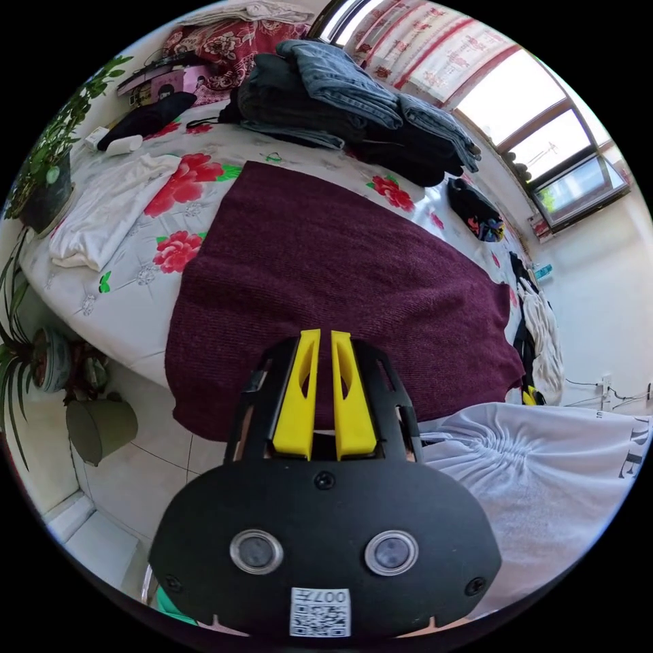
farther object (the spot at pixel (410, 173) | the spot at pixel (209, 220))	spot at pixel (410, 173)
the spot at pixel (250, 237)/the spot at pixel (425, 348) closer to camera	spot at pixel (250, 237)
distance from the spot at pixel (410, 173) to the spot at pixel (209, 220) (inches)	26.8
the spot at pixel (372, 230) depth value (inches)	14.9
